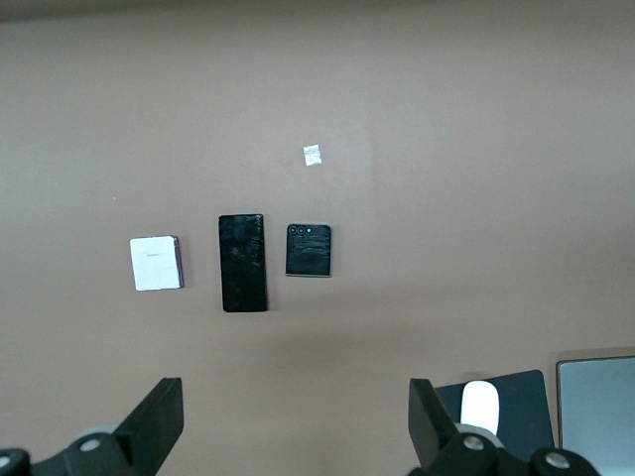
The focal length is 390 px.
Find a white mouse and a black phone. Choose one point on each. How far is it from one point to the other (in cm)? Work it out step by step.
White mouse: at (479, 406), depth ≈ 61.8 cm
Black phone: at (241, 232), depth ≈ 61.2 cm
Offset in the image plane ≈ 47.5 cm
Depth offset = 61.8 − 61.2 = 0.6 cm
Distance = √(offset in the image plane² + depth offset²) = √(47.5² + 0.6²) = 47.5 cm
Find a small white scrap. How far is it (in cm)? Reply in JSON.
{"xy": [312, 151], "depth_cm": 60.4}
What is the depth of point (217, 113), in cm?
60.4
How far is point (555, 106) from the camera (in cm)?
58.5
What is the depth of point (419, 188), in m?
0.604
